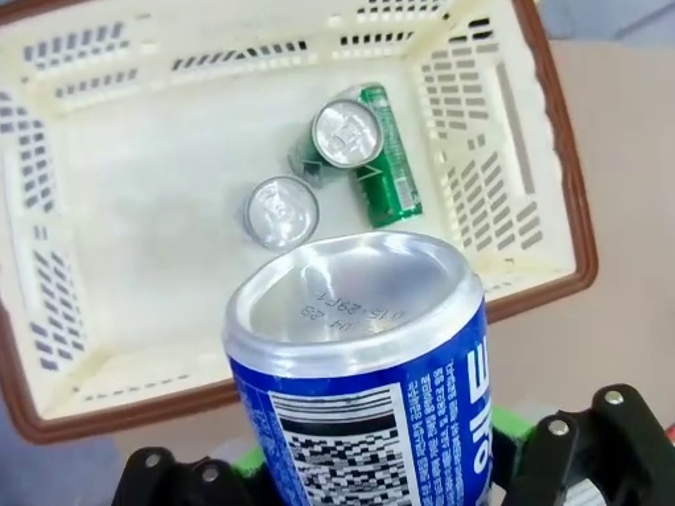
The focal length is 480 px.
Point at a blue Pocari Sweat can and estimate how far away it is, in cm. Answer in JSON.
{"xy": [367, 414], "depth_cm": 8.6}
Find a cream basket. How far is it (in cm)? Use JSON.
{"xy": [4, 222], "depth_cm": 23.1}
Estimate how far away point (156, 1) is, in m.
0.245
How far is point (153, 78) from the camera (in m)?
0.372
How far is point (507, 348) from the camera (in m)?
0.518
